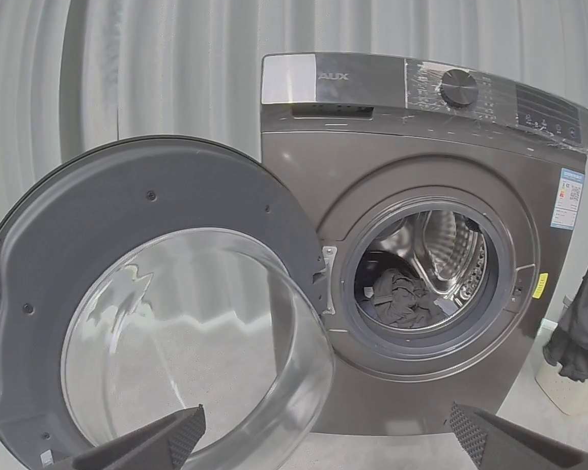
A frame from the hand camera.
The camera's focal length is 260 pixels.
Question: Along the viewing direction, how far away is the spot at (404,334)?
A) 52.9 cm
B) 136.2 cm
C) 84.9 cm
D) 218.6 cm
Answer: A) 52.9 cm

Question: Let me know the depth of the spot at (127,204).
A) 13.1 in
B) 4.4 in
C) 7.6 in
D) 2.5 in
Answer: C) 7.6 in

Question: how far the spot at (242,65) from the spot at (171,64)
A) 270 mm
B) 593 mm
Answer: A) 270 mm

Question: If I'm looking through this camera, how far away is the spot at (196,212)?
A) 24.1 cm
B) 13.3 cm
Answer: A) 24.1 cm

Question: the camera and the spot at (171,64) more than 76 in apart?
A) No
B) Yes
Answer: A) No

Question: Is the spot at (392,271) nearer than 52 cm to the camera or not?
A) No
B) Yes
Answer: A) No

